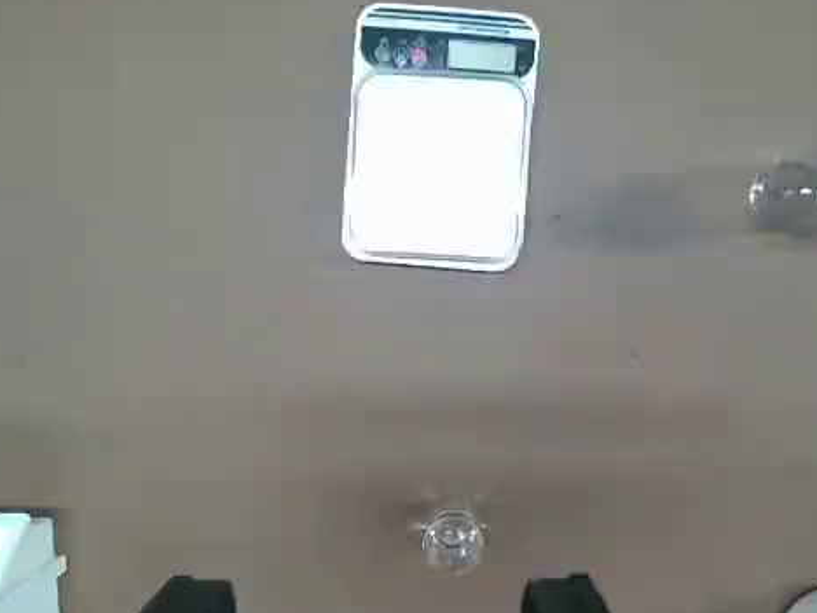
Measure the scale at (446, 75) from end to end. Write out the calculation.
Physical size ≈ 20.5 cm
Edge pixels: (428, 267), (450, 9)
Size in pixels = √((450 − 428)² + (267 − 9)²) = 259 px
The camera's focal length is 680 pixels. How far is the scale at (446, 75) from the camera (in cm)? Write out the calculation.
Distance = focal length × physical size ÷ size in pixels = 680 × 20.5 ÷ 259 = 53.8 cm
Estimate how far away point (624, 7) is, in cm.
55.0
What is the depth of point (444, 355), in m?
0.595
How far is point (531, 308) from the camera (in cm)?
58.8
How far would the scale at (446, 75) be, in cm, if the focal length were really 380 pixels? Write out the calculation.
Distance = focal length × physical size ÷ size in pixels = 380 × 20.5 ÷ 259 = 30.1 cm
